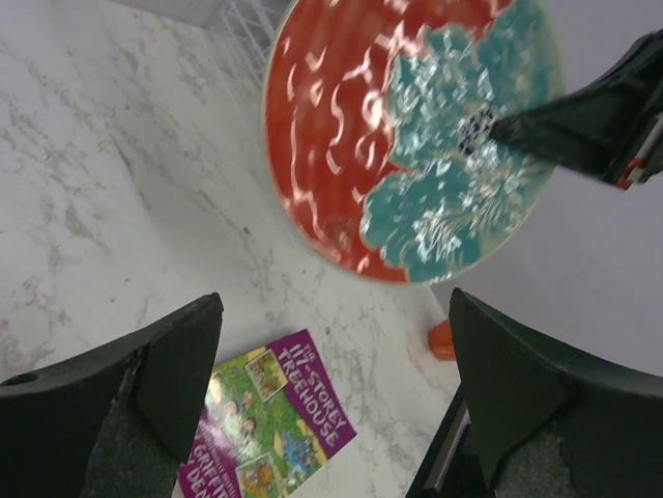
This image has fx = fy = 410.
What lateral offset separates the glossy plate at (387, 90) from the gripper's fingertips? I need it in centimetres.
right: 3.4

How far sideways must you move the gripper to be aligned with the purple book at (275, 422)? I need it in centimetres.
left: 5.6

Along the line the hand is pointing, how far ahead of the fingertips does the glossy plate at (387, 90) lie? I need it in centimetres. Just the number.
16.3

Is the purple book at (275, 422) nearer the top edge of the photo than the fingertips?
no

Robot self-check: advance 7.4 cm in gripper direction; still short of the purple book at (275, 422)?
no

